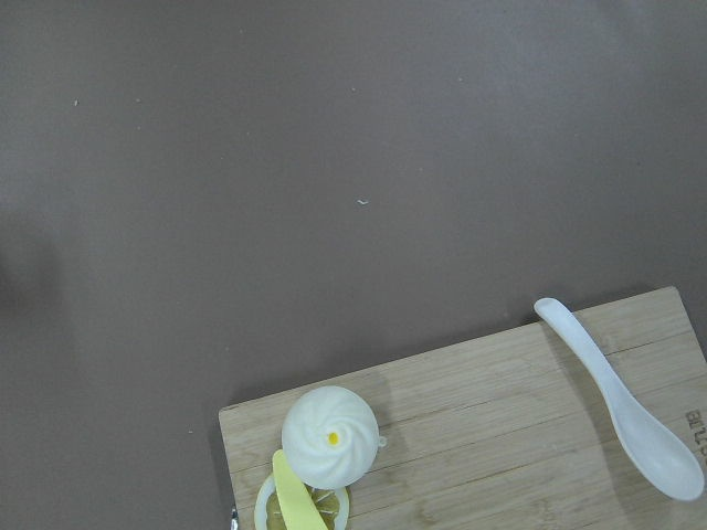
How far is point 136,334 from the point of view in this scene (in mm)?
356

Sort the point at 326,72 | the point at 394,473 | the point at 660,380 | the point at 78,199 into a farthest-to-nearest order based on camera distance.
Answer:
the point at 326,72
the point at 78,199
the point at 660,380
the point at 394,473

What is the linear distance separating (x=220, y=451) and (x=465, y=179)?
263 mm

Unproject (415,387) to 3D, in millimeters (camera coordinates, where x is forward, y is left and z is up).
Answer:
(340, -41, -79)

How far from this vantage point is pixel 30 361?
34.9 centimetres

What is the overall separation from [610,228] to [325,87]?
0.804 feet

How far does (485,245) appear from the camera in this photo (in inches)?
15.05

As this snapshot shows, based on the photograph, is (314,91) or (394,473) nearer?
(394,473)

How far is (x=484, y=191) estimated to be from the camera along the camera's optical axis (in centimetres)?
39.2

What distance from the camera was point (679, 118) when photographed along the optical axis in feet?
1.359

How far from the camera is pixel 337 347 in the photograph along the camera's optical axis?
14.18 inches

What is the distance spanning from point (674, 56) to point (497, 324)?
27.9 cm

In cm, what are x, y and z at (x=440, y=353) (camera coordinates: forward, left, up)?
(34.7, -5.8, -5.8)

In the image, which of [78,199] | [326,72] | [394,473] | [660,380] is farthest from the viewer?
[326,72]

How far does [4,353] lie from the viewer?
0.349 m

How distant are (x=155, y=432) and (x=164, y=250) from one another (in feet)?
0.413

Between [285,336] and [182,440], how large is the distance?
0.096m

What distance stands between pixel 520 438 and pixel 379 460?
0.094 metres

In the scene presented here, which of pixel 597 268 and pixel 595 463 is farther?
pixel 597 268

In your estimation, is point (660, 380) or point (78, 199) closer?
point (660, 380)

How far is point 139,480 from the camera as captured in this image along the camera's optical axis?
0.335 metres

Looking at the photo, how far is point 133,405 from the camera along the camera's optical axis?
34.5cm

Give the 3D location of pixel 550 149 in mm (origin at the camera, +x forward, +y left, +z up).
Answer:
(403, -154, 93)
